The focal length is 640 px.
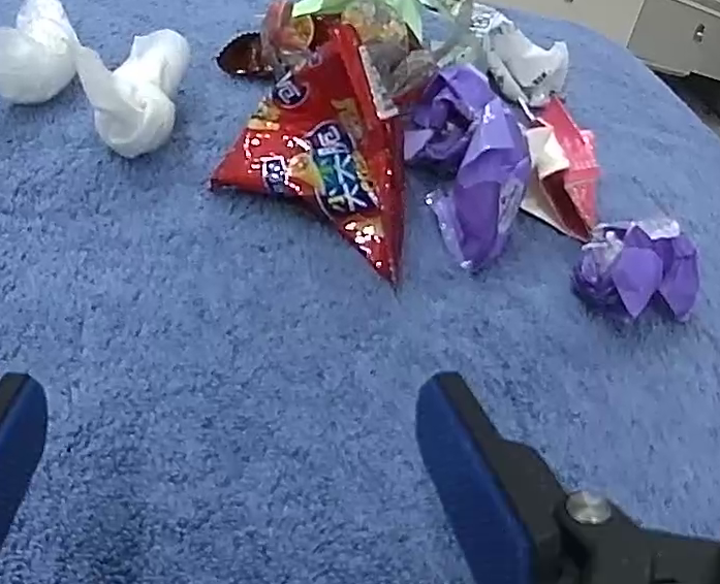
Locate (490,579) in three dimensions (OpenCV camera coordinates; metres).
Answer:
(0.021, 0.042, 0.086)

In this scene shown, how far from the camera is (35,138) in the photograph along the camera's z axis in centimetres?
23.5

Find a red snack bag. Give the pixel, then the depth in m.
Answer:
(325,163), 0.230 m

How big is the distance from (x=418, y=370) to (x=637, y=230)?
0.340 feet

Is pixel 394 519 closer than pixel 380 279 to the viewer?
Yes

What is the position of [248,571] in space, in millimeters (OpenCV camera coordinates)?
(-24, 69, 144)

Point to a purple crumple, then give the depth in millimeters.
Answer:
(640,271), 224 millimeters

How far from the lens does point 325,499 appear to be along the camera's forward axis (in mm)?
164

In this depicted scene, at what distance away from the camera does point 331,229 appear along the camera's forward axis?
0.792ft

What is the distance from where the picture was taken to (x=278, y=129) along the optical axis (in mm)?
235

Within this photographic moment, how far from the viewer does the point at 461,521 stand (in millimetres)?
100

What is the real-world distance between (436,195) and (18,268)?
0.165 m

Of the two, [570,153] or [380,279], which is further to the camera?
[570,153]

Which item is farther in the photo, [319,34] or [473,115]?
[319,34]

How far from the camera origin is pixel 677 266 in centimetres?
24.1

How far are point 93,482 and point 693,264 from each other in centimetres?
23.8

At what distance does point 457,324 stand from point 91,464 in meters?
0.129

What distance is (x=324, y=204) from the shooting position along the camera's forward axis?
23.0 cm

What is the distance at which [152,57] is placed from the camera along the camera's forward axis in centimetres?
24.8
